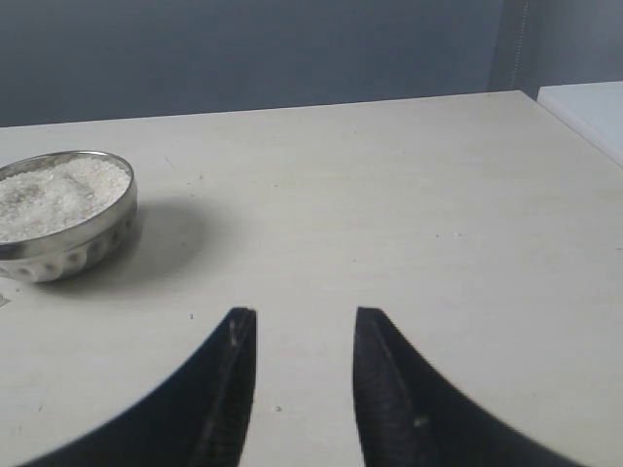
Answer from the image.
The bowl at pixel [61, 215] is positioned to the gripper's left.
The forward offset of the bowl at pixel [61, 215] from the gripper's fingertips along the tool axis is 252 millimetres.
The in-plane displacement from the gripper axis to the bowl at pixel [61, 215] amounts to 189 millimetres left and 61 millimetres down.
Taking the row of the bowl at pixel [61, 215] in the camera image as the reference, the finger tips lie below it.
